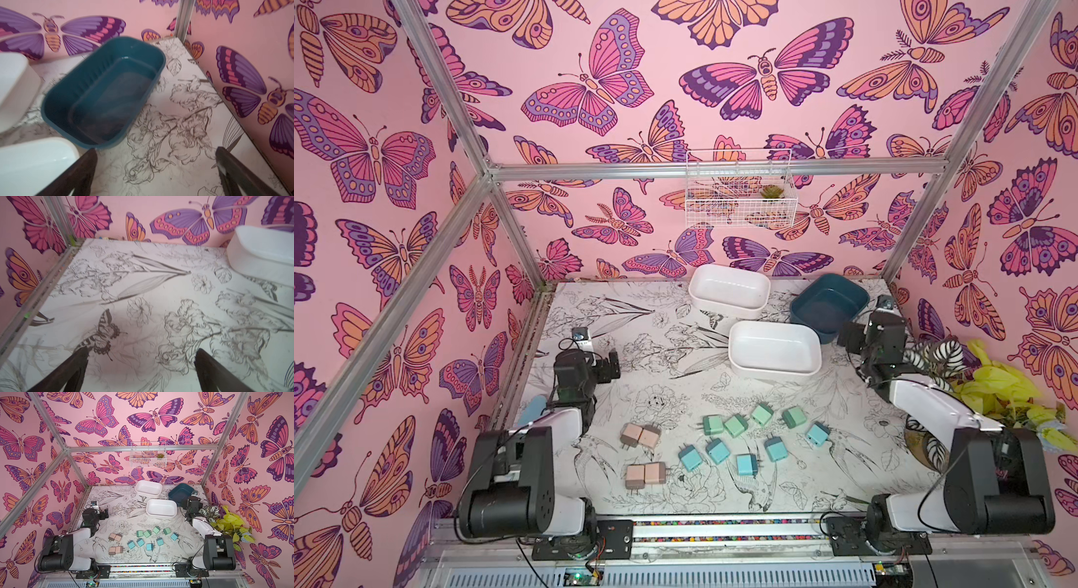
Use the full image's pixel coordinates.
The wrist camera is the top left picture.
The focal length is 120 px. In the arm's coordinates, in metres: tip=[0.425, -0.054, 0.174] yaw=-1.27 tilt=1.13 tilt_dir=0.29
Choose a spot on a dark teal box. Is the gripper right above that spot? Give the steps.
Dark teal box: at (106, 92)
Where the gripper would land: (155, 174)
Gap right in the picture ≈ -0.128 m
Gap up in the picture ≈ 0.159 m
Picture right, in the arm's axes = (cos(yaw), sin(yaw)) = (cos(-1.27), sin(-1.27)) = (0.296, -0.955)
Picture up, in the arm's axes = (-sin(yaw), cos(yaw)) = (0.955, 0.296)
Move = gap right × picture right + gap up × picture up = -0.128 × (0.296, -0.955) + 0.159 × (0.955, 0.296) = (0.114, 0.169) m
Target = tip + move = (0.425, -0.054) + (0.114, 0.169) = (0.539, 0.115) m
Length of the move = √(0.114² + 0.169²) = 0.204 m
Lined up (within 0.02 m)? 0.204 ≥ 0.02, so no
